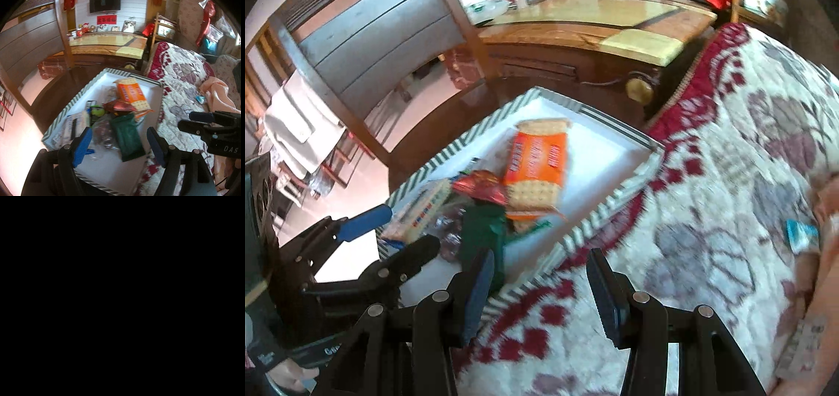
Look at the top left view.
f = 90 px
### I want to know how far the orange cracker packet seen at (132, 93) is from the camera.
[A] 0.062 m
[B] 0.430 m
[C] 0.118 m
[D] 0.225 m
D

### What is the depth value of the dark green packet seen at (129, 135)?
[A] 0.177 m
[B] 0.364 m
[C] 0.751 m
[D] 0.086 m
A

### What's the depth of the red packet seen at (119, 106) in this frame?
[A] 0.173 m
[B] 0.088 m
A

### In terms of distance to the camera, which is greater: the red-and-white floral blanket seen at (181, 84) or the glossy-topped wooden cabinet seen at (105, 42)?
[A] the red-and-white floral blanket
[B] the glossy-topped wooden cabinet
B

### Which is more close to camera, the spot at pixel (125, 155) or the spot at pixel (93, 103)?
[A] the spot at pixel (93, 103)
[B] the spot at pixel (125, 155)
B

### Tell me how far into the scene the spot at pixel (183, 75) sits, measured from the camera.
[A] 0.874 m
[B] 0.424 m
B

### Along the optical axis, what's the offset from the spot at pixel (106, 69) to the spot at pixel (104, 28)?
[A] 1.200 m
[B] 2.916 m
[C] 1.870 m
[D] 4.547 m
A

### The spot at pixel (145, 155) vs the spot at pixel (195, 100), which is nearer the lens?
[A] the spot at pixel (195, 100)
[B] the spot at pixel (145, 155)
B

